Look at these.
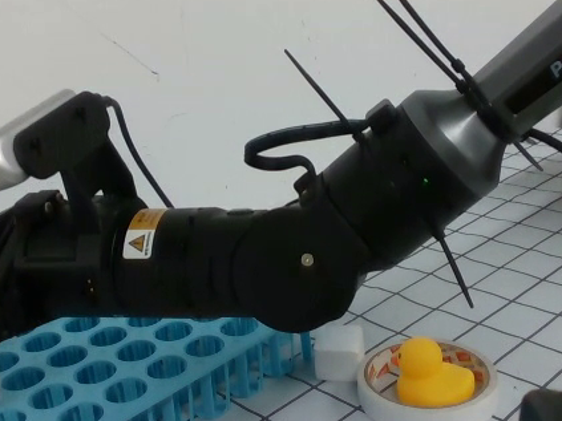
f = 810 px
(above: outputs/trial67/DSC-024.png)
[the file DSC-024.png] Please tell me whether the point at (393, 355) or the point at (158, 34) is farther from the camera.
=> The point at (158, 34) is the farther one.
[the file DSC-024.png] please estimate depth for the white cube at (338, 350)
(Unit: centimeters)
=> I'd estimate 56.0 cm.
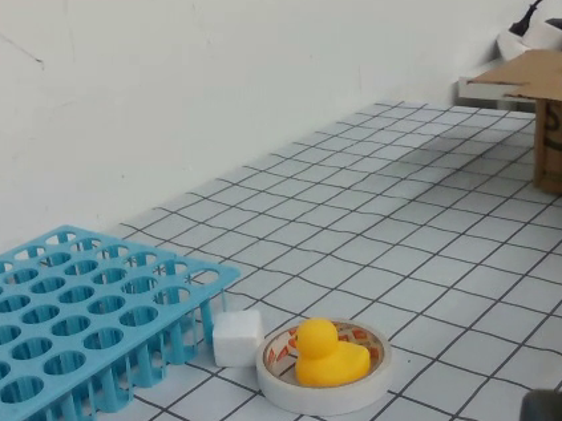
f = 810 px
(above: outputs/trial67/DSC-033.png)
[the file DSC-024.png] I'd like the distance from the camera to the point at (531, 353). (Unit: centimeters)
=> About 58.5 cm from the camera.
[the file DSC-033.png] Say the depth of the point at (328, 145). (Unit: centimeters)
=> Looks like 103.9 cm.
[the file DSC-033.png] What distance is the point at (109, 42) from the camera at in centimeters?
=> 78.0 cm.
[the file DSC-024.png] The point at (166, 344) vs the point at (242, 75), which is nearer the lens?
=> I'd say the point at (166, 344).
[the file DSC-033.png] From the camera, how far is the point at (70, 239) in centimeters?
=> It's roughly 71.2 cm from the lens.
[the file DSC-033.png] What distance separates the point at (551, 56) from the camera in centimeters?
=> Approximately 88.2 cm.
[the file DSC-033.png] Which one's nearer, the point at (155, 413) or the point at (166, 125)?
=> The point at (155, 413) is in front.
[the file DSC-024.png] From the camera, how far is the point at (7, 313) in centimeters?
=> Close to 41.0 cm.
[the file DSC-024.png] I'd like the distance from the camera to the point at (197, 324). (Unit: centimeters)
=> Its depth is about 56.2 cm.
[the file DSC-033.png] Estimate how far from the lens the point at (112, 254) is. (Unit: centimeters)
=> The depth is 66.6 cm.
